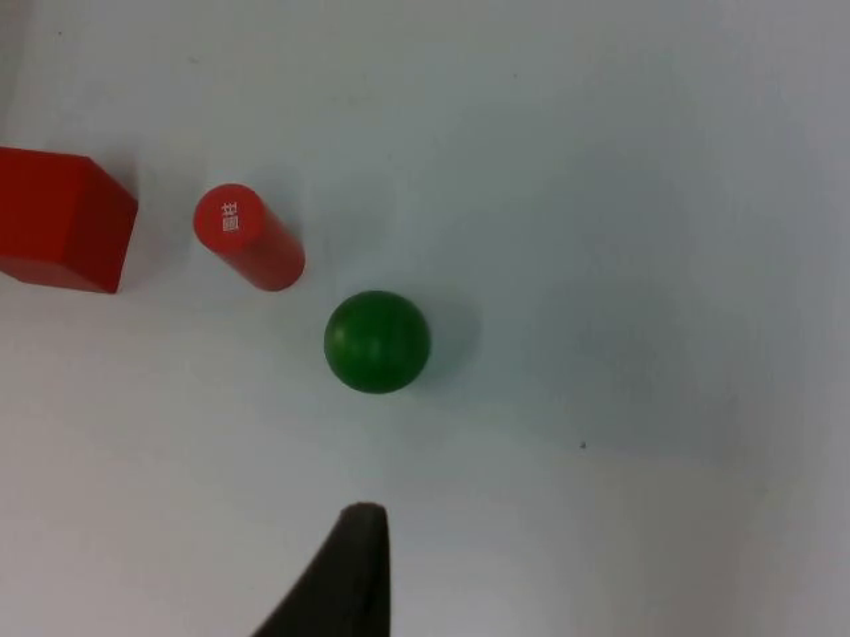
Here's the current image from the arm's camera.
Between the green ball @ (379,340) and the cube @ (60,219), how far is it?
14.2 cm
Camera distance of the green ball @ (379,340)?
32.1 cm
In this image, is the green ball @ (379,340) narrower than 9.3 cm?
yes
